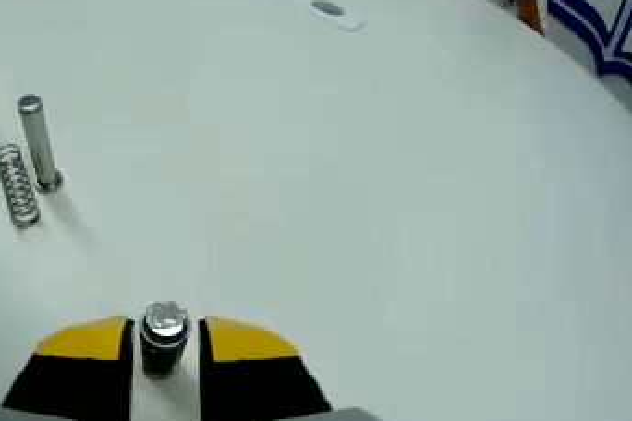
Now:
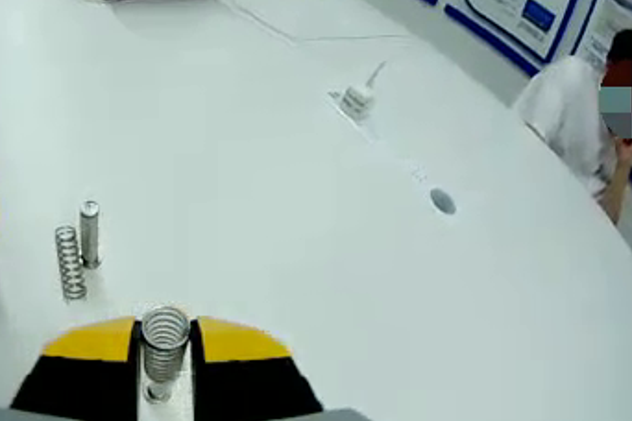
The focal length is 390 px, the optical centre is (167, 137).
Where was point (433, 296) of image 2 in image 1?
[337, 71]
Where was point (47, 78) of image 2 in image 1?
out of view
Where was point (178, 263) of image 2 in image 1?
[60, 83]
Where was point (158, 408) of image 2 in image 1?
[56, 197]
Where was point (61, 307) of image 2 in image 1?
out of view
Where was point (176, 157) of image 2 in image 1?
[51, 20]
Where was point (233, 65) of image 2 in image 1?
out of view
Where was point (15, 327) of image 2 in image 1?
out of view
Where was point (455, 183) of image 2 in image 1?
out of view
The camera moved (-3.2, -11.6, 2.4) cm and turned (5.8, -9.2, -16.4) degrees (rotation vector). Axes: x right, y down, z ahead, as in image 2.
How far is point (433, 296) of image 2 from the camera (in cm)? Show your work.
Same point in image 1: (337, 71)
Lens distortion: too large to triangulate
Depth ≈ 26.3 cm
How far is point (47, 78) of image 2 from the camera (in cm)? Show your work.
Same point in image 1: out of view, so can't triangulate
Depth ≈ 42.8 cm
